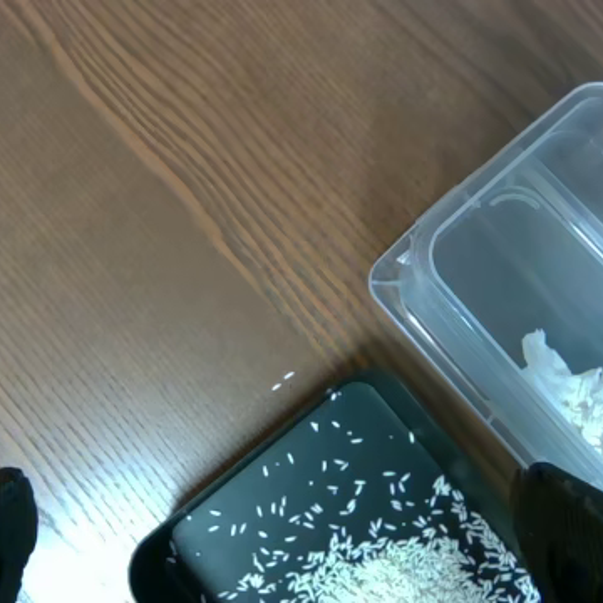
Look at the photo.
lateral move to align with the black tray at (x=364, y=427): 5.9 cm right.
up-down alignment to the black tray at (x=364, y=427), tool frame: 14.4 cm down.
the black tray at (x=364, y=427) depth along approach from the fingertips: 19.5 cm.
